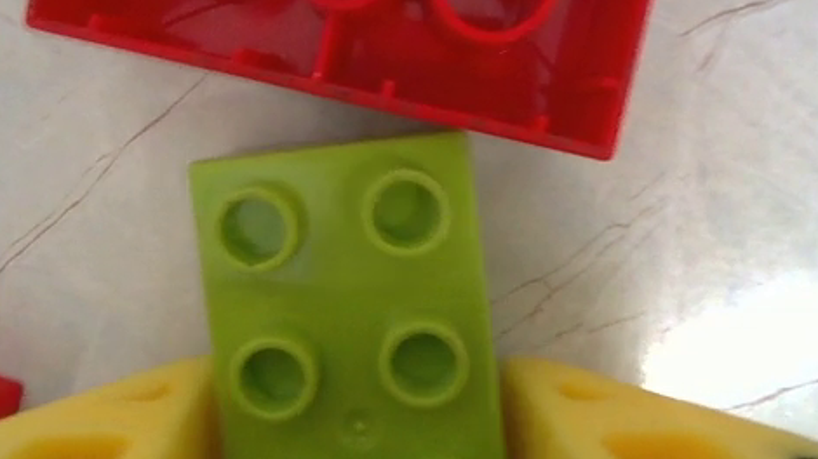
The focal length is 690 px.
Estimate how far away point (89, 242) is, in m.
0.10
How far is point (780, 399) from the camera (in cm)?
9.1
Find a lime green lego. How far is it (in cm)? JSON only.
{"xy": [357, 376], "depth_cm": 7.4}
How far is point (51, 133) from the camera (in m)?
0.10
